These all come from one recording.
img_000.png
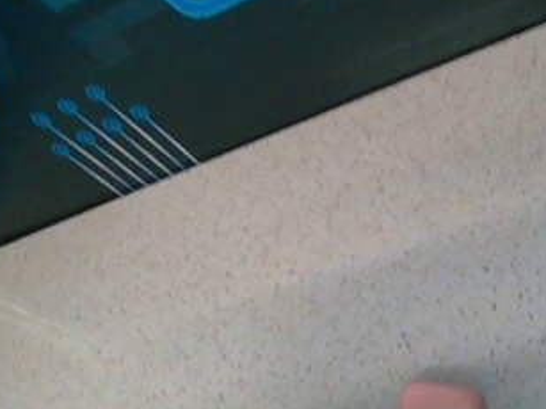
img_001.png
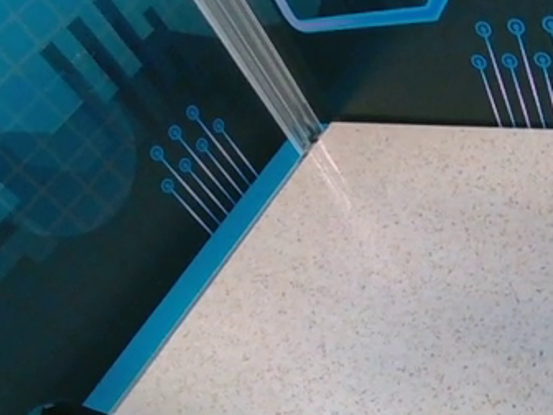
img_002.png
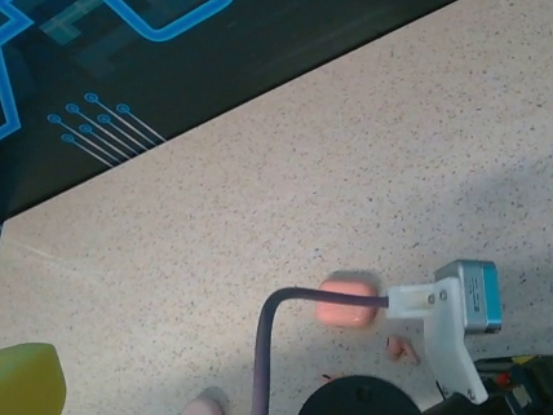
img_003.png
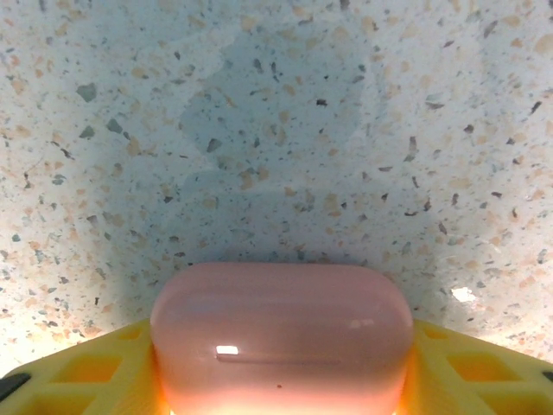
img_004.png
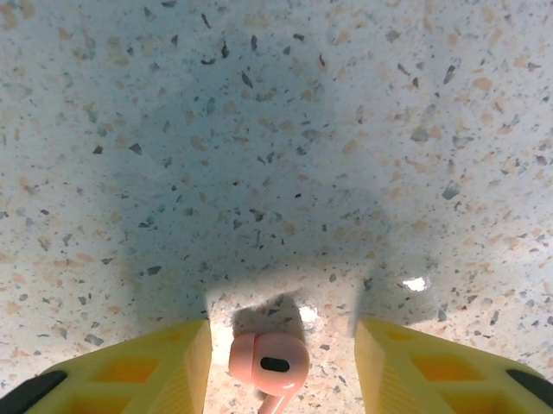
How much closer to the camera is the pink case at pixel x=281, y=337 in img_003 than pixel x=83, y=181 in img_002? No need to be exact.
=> 78 cm
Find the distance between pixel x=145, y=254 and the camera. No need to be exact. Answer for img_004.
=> About 9 cm
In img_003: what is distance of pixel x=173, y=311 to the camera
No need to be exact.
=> About 7 cm
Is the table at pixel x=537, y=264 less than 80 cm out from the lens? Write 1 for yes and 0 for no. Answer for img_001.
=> 1
